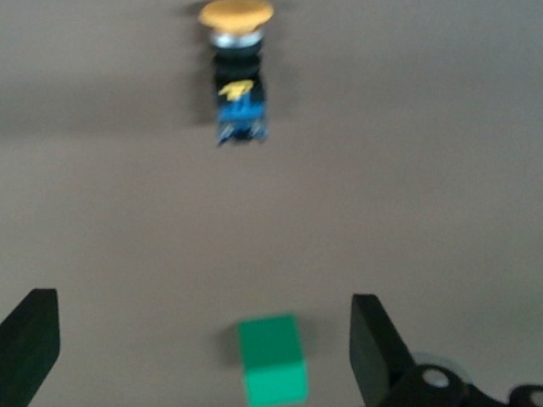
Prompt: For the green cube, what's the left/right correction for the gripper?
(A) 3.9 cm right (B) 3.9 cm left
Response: (A)

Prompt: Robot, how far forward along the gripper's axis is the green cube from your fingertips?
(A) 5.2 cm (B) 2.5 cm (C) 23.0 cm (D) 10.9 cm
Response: (C)

